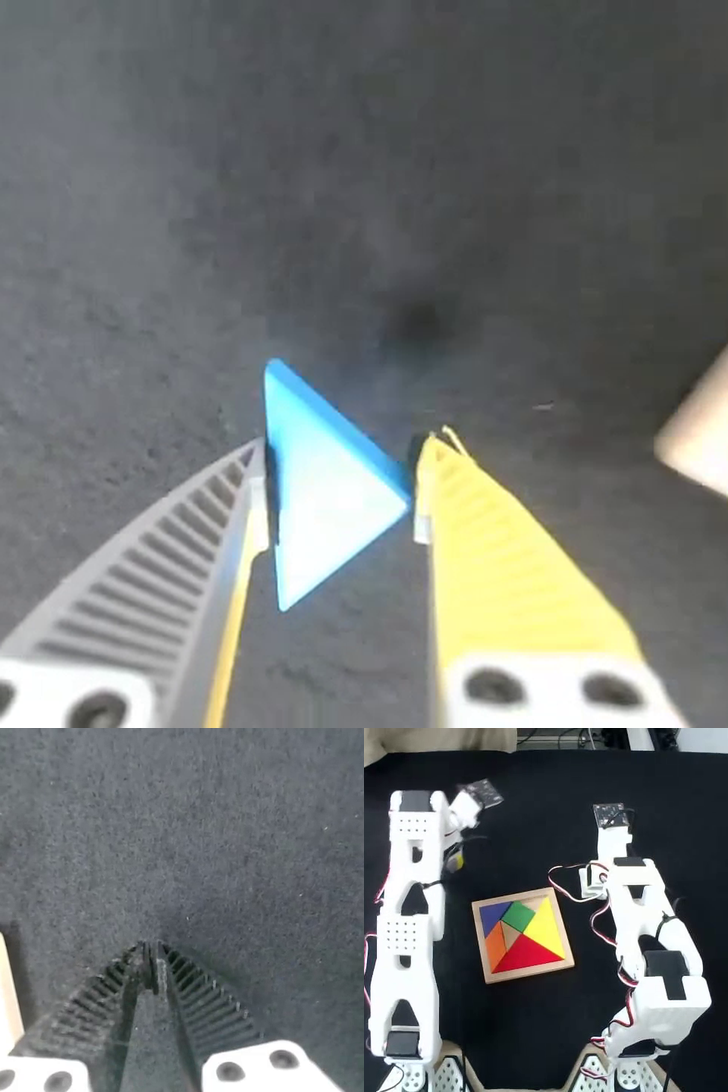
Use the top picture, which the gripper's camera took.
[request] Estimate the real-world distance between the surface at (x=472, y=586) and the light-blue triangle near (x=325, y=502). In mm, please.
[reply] 37 mm.
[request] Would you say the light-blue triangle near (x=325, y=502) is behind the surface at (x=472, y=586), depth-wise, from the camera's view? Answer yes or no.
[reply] Yes.
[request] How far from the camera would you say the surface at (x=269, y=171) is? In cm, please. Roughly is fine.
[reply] 13 cm.
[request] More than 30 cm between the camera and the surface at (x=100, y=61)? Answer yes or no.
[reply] No.
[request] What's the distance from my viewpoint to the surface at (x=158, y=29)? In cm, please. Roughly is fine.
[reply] 12 cm.
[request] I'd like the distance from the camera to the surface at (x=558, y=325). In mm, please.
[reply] 140 mm.
